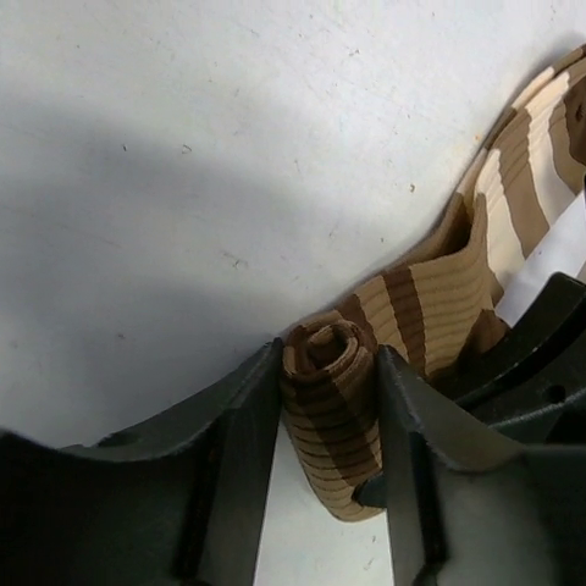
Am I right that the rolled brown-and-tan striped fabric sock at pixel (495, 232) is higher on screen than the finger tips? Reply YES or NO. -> YES.
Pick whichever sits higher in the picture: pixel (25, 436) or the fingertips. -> The fingertips.
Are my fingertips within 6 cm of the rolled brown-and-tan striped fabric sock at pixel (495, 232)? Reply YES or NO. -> NO.
